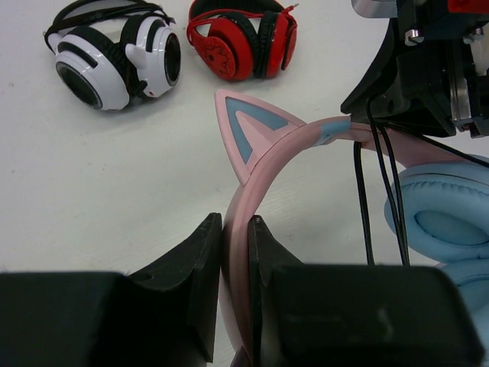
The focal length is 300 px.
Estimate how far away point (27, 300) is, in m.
0.032
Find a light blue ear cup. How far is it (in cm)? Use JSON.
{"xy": [445, 195], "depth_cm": 17.4}
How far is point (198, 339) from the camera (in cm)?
7.4
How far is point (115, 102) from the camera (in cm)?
35.7
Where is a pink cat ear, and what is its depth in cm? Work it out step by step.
Location: (252, 124)
Opposite edges: (215, 95), (269, 149)
Size in the image = √((269 - 215)² + (149 - 95)²) = 76 px
Real size ≈ 4.1 cm
Distance from the camera = focal length · real size / size in the image = 300 · 4.1 / 76 = 16.2 cm
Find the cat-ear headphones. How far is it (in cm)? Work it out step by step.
Location: (105, 73)
Opposite edges: (56, 55), (180, 55)
Size in the image = 180 - 56 = 124 px
Real size ≈ 14.6 cm
Distance from the camera = focal length · real size / size in the image = 300 · 14.6 / 124 = 35.3 cm
